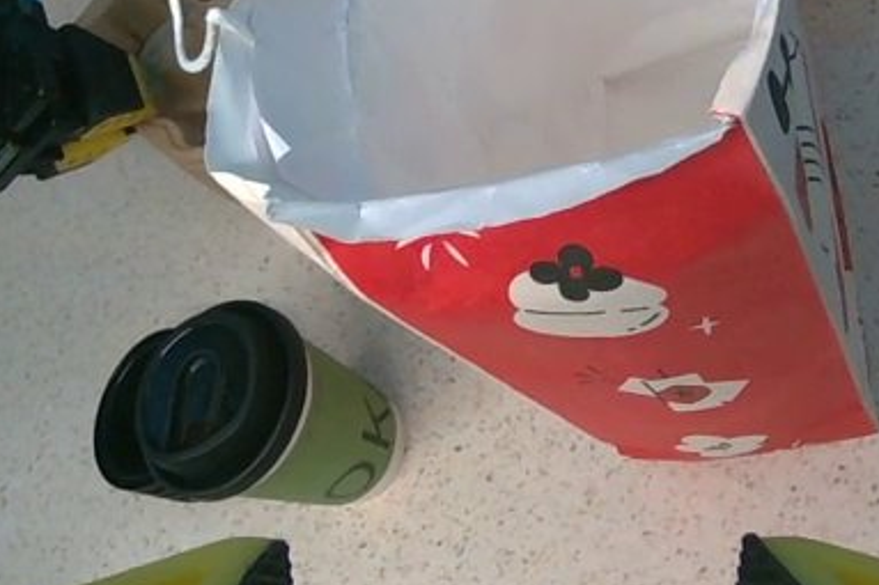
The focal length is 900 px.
Input: More than 38 mm wide: is that true of the cup at 223,407? (Y/N)
Output: Y.
Input: camera to the cup at 223,407 distance pls
Give it in millimeters. Roughly is fine. Reply in plain English.
Output: 375 mm, roughly.
